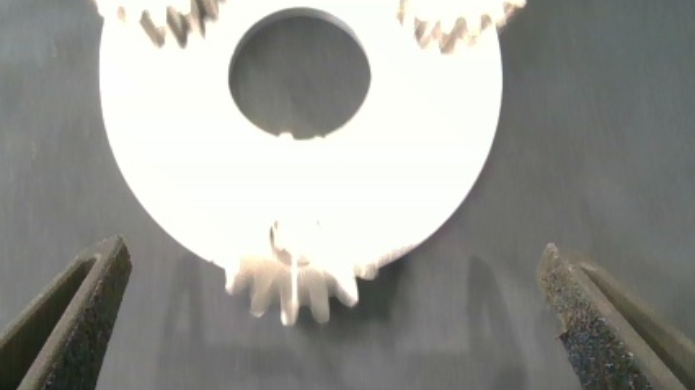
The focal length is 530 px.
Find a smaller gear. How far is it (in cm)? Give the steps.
Location: (162, 4)
Opposite edges: (100, 13), (217, 13)
Span in the image = 217 - 100 = 117 px
True span ≈ 3.8 cm
Distance from the camera = focal length · true span / span in the image = 530 · 3.8 / 117 = 17.2 cm
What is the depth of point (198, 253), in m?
0.188
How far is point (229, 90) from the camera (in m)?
0.182
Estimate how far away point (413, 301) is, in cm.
19.2
